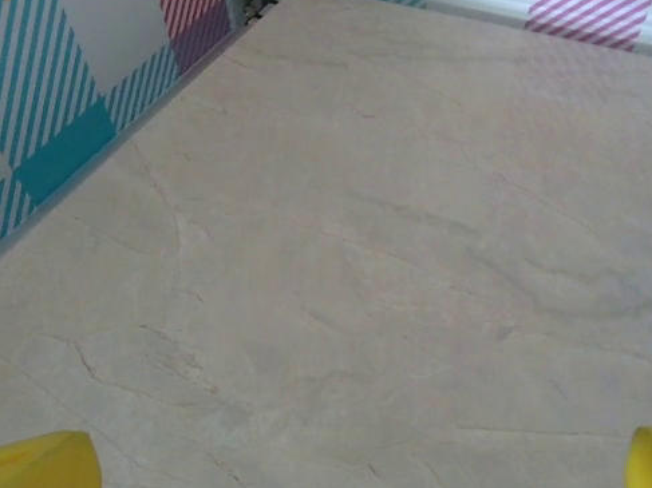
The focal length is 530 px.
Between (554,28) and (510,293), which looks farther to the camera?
(554,28)

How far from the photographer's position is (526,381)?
0.226 meters

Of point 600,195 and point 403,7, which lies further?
point 403,7

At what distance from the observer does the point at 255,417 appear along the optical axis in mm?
223

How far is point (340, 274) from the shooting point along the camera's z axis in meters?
0.269

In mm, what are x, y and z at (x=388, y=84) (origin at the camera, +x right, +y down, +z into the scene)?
(45, -113, 376)

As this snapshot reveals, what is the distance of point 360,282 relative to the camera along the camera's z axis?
265 mm

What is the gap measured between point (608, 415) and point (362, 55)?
301mm

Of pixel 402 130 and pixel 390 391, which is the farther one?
pixel 402 130

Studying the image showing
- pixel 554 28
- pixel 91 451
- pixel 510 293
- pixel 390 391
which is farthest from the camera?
pixel 554 28

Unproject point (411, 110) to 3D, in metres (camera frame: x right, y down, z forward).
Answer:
(0.058, -0.090, 0.356)

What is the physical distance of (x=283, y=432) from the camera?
8.56 inches

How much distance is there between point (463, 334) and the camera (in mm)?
243

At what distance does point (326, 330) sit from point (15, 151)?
244 millimetres

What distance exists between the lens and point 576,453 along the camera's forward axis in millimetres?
205

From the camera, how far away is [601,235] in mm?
278

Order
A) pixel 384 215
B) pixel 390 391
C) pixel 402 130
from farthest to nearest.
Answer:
pixel 402 130 → pixel 384 215 → pixel 390 391

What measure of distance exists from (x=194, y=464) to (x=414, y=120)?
0.245 meters

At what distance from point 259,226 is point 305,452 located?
128 mm

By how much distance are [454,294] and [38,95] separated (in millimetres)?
293

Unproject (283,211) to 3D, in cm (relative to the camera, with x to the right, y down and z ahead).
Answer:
(-2.4, -1.8, 29.9)

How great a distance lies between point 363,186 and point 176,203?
0.355ft

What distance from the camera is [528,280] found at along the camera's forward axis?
0.858 ft
